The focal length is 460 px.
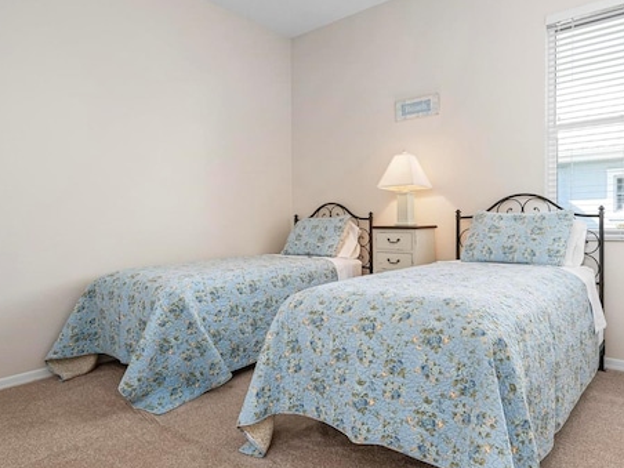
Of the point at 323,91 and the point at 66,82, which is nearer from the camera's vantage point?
the point at 66,82

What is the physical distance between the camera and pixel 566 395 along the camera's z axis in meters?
1.87

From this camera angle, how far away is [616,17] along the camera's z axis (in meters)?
2.68

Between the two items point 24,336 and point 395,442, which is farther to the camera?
point 24,336

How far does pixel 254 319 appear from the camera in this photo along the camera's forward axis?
291cm

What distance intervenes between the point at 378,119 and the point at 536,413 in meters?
2.88

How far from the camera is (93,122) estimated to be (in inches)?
126

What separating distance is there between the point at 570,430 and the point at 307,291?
4.40 feet

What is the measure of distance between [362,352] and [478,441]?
480 mm

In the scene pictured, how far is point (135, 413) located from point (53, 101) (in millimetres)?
2018

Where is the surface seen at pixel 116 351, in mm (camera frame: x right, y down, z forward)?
(-1176, 706, 2890)

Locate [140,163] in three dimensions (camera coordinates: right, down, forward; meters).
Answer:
(-1.27, -0.53, 3.47)

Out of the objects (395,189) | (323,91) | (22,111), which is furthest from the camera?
(323,91)

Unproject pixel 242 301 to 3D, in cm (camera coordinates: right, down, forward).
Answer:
(-42, 41, 284)

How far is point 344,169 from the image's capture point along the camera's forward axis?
165 inches

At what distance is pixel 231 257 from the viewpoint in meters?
3.82

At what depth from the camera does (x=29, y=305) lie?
2967 millimetres

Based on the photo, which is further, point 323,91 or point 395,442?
point 323,91

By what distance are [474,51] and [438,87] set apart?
370 mm

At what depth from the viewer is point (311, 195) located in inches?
176

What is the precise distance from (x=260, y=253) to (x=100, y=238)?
1.47 meters

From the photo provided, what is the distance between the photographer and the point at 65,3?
3.05 m

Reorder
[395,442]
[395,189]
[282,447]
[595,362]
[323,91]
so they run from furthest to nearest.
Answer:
[323,91], [395,189], [595,362], [282,447], [395,442]
